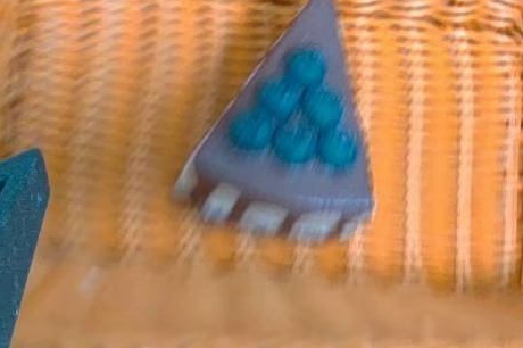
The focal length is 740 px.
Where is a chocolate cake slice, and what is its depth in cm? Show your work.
Position in the image: (275, 174)
Endpoints: (244, 86), (369, 178)
Apparent size = sqrt((369 - 244)^2 + (178 - 86)^2) = 155 px
True size: about 5.6 cm
Distance = focal length * true size / apparent size = 740 * 5.6 / 155 = 26.7 cm
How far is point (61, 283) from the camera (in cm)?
26.9
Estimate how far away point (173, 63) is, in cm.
31.8
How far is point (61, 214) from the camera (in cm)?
30.0
